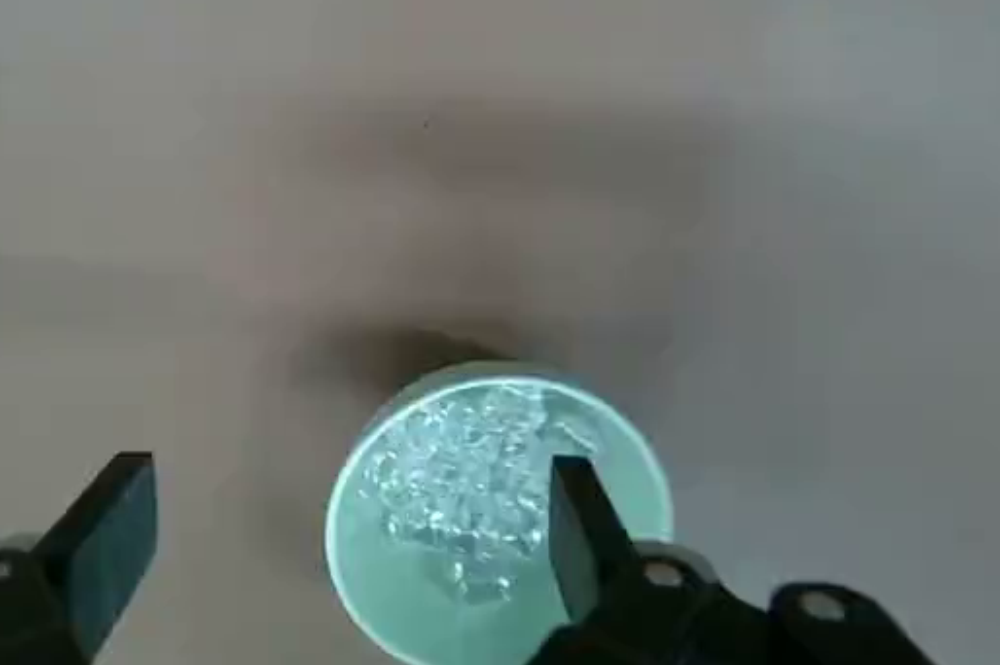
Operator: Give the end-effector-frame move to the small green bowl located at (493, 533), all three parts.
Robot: Go 1.7 inches to the right, 3.2 inches down and 4.8 inches forward.
